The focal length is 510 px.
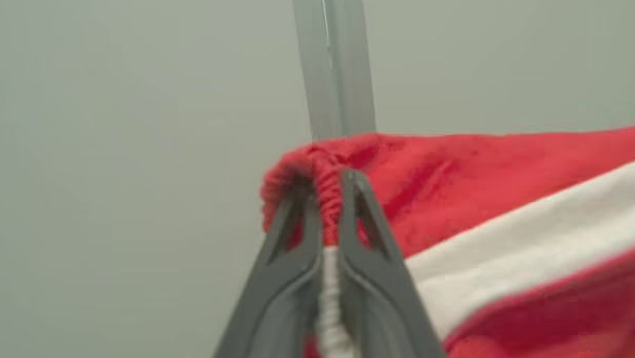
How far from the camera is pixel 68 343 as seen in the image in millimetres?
415

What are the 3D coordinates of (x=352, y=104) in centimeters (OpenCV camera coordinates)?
(3.2, -6.5, 44.7)

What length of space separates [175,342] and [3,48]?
261mm

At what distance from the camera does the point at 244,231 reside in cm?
42.6

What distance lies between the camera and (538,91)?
50.7cm

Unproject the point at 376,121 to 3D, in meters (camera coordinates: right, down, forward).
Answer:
(0.054, -0.051, 0.459)

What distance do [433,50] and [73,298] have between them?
372mm

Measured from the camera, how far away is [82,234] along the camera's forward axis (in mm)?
394

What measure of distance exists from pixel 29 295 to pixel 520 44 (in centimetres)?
48.7

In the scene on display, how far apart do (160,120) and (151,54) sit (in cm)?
5.0

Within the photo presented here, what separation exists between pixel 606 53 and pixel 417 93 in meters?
0.225

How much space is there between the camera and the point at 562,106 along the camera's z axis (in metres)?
0.515

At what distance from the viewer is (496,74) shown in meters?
0.491

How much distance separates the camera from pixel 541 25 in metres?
0.497

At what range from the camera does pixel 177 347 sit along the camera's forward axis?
16.71 inches

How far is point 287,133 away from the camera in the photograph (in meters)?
0.428

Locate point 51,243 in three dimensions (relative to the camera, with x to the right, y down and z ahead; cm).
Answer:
(-20.4, 5.0, 39.2)

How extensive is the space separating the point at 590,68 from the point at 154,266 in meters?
0.467
